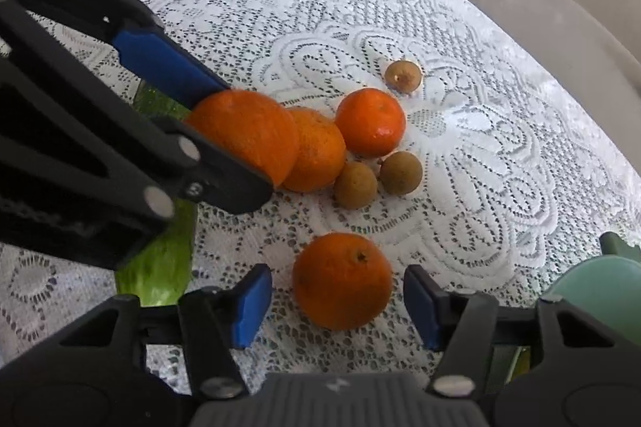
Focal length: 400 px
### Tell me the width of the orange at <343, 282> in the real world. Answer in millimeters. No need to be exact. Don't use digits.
forty-three millimetres

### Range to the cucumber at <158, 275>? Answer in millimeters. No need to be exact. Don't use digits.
one hundred thirty-eight millimetres

